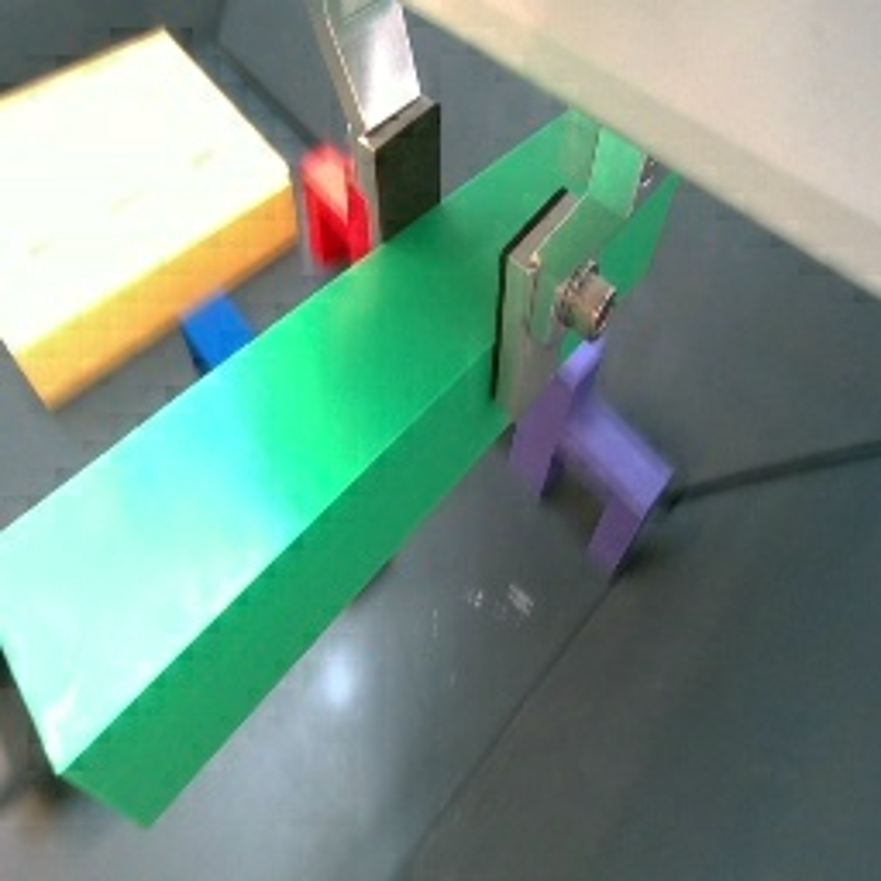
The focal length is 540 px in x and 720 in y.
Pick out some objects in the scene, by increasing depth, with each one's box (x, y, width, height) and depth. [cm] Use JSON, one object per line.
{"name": "purple H-shaped block", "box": [509, 341, 162, 234], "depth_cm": 33.6}
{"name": "blue block", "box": [182, 293, 73, 82], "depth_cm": 40.0}
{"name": "red plastic block", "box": [299, 145, 73, 120], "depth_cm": 42.3}
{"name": "yellow rectangular block", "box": [0, 31, 296, 379], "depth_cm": 44.0}

